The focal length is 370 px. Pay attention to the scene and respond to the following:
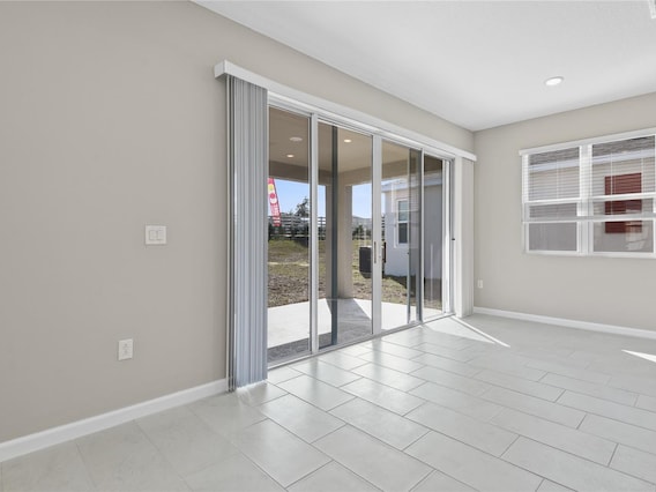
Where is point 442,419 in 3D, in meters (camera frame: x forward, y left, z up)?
(2.25, -0.71, -1.08)

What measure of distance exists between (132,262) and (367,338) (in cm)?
252

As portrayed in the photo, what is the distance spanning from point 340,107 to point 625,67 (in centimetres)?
277

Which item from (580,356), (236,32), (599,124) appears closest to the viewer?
(236,32)

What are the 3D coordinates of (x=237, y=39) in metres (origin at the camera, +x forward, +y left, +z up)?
(2.85, 0.69, 1.58)

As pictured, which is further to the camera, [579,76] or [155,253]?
[579,76]

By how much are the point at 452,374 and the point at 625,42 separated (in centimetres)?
312

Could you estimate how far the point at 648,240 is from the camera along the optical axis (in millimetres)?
4003

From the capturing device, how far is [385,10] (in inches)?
105

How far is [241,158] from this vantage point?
2.75m

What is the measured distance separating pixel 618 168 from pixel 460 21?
9.65 feet

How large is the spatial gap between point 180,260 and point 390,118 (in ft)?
9.21

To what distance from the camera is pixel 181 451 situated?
1983mm

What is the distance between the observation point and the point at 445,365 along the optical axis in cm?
320

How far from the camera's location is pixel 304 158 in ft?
11.2

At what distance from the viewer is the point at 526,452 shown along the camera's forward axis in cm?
189

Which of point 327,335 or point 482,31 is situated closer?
point 482,31

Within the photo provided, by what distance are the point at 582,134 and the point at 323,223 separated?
3.55 m

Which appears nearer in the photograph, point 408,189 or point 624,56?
point 624,56

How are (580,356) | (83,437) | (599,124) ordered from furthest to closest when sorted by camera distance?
1. (599,124)
2. (580,356)
3. (83,437)

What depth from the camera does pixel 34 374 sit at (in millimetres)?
2036

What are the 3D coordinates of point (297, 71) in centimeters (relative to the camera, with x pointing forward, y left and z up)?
(322, 26, 153)

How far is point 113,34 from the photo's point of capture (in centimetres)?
227
